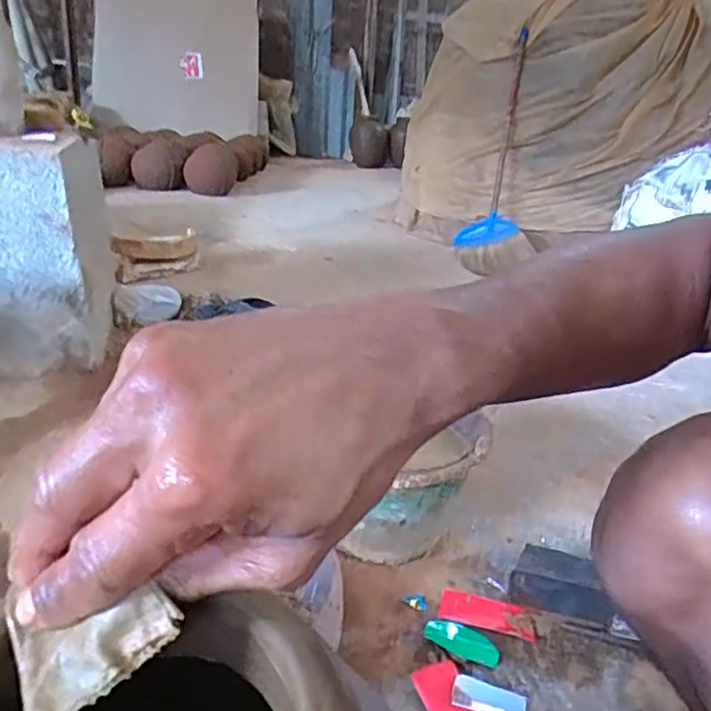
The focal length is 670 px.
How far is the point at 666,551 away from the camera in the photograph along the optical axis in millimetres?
303

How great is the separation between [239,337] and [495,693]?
592 mm

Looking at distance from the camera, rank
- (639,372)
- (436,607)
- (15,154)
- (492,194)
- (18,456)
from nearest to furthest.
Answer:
(639,372) < (436,607) < (18,456) < (15,154) < (492,194)

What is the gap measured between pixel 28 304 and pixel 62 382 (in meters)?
0.151

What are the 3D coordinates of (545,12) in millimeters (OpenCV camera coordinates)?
(564, -1016, 1966)

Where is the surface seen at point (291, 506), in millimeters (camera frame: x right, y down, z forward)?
(-19, 44, 194)

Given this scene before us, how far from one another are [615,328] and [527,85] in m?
2.054

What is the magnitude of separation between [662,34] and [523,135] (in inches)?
18.41

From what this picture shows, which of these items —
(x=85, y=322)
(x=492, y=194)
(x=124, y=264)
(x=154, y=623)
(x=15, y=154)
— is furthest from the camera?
(x=492, y=194)

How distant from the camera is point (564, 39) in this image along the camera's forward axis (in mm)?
1976

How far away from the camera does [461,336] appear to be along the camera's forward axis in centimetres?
24.5

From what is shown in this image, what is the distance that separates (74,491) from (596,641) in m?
0.691

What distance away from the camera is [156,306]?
4.927ft

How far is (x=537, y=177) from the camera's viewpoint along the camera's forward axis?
2070 mm

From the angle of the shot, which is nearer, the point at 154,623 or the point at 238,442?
the point at 238,442

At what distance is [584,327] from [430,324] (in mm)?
85

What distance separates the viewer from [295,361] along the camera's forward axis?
208 mm

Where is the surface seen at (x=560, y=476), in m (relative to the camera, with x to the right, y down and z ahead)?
(0.318, 0.188, 1.019)

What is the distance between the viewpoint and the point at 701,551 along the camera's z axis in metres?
0.292

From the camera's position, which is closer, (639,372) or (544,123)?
(639,372)

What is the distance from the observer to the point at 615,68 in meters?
1.815

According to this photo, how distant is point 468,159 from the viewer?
85.32 inches

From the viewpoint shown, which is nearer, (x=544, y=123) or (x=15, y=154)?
(x=15, y=154)
